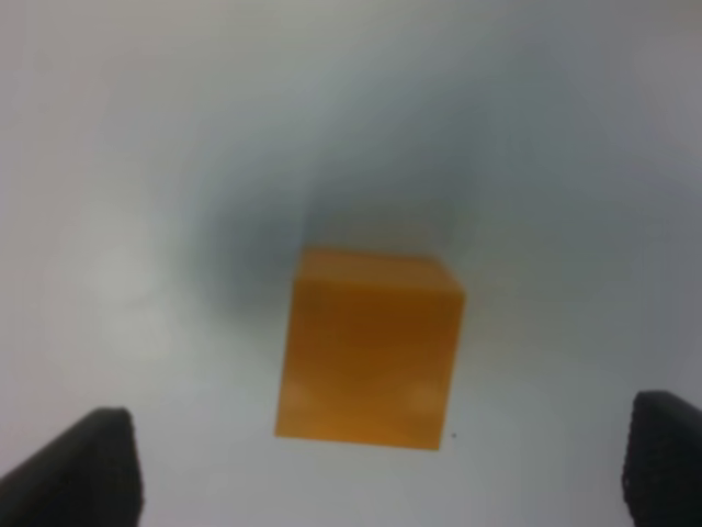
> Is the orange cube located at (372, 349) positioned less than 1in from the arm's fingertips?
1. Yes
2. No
2
